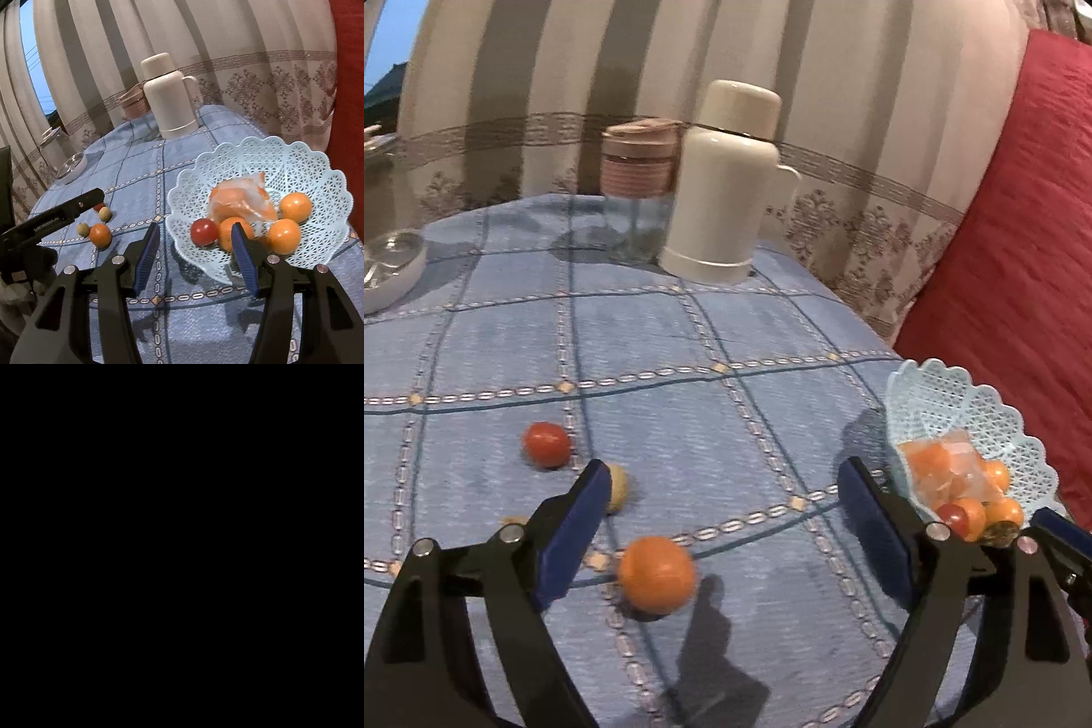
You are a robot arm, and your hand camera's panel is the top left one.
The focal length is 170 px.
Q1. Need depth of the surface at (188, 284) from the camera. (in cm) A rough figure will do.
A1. About 17 centimetres

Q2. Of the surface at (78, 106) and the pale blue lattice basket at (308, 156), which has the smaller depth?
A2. The pale blue lattice basket at (308, 156)

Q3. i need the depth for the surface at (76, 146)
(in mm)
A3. About 590 millimetres

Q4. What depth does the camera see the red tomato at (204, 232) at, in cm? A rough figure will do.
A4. About 17 centimetres

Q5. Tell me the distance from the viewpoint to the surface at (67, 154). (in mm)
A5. About 557 millimetres

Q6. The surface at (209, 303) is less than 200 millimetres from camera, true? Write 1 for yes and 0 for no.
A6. 1

